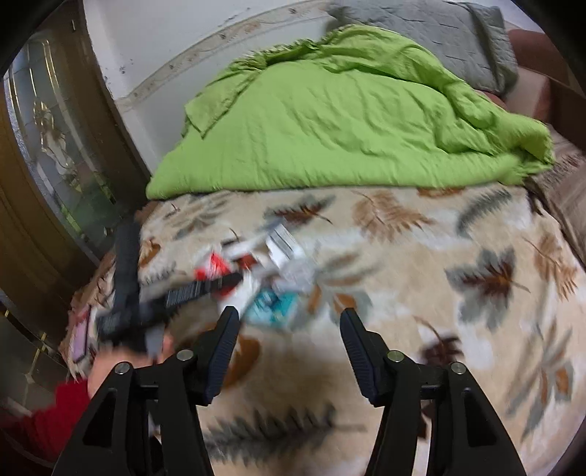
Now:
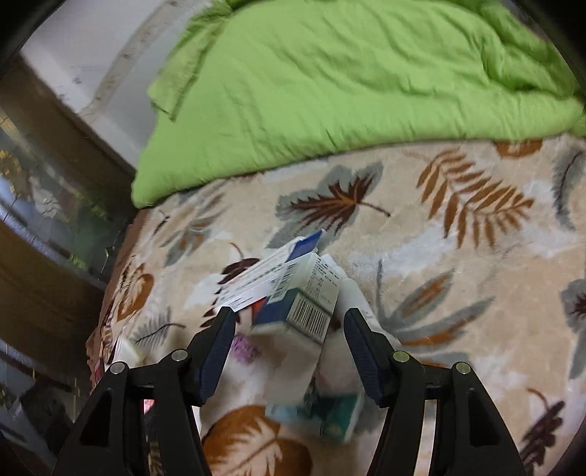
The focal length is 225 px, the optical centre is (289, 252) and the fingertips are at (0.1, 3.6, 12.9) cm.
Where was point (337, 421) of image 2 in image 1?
[280, 310]
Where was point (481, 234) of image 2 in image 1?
[385, 234]
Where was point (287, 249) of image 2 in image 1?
[266, 234]
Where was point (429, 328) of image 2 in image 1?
[342, 277]
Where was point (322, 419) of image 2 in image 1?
[271, 310]
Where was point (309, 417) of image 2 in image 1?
[263, 309]
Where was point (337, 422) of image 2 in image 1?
[280, 311]
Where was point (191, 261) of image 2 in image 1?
[200, 235]
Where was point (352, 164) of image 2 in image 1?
[317, 194]
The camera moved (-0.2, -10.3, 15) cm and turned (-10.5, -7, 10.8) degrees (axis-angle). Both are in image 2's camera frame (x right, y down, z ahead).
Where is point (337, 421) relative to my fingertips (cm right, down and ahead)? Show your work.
In image 1: (280, 310)
Lens distortion: too large to triangulate
Depth ≈ 12.7 cm
Right of the camera ≈ 3.5 cm
Down from the camera ≈ 12.3 cm
From the fingertips = (right, down, depth) − fingertips = (3.5, 12.3, 12.7) − (0.1, 3.6, 12.9) = (3.4, 8.7, -0.2) cm
Between the fingers? no
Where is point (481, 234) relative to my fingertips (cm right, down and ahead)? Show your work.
In image 1: (385, 234)
Lens distortion: significant, but it mostly cancels in the depth
Without the rotation = (385, 234) rotated by (10.5, 7, -10.8) degrees = (414, 166)
Parallax in y = 166 − 234 = -68 px
Pixels from centre = 166 − 252 = -86 px
Depth = (focal length × move down − pixels from centre × move ahead) / parallax = (225 × (-10.3) − (-86) × 15) / (-68) = (-2317.5 − (-1290)) / (-68) = -1027.5 / (-68) = 15.1 cm
Right of the camera ≈ 17.8 cm
Down from the camera ≈ -1.7 cm
From the fingertips = (right, down, depth) − fingertips = (17.8, -1.7, 15.1) − (0.1, 3.6, 12.9) = (17.7, -5.3, 2.2) cm
Between the fingers? no
